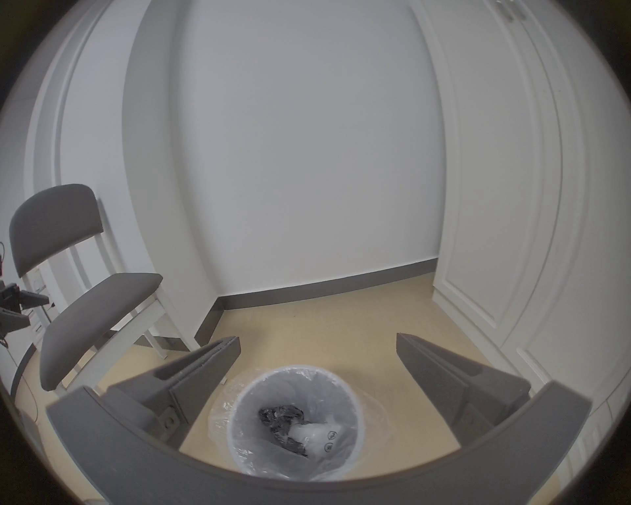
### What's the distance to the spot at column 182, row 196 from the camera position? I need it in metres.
0.615 metres

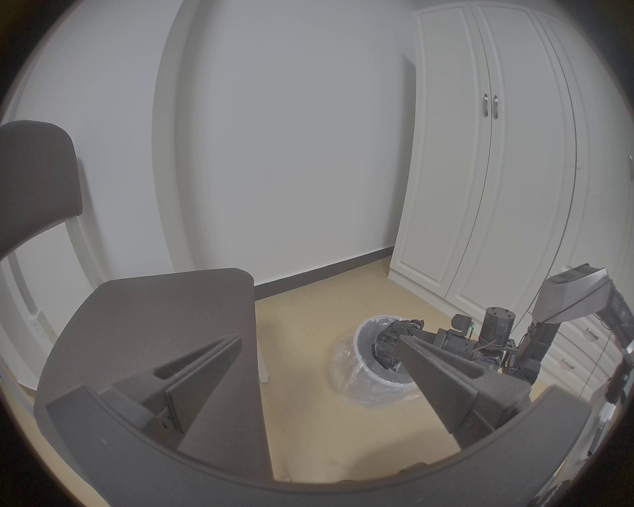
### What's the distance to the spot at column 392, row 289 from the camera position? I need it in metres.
1.005 metres

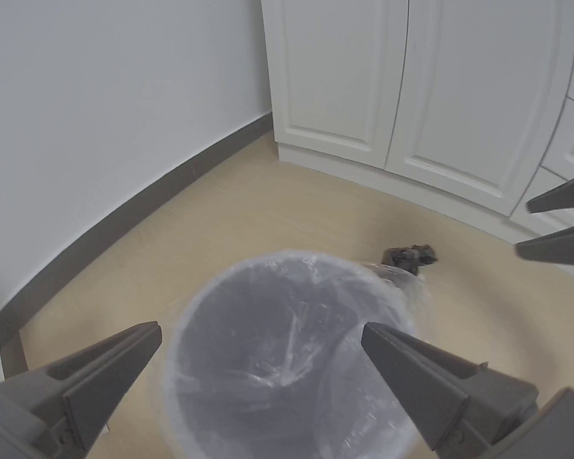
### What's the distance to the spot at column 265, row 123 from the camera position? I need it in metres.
1.019 metres

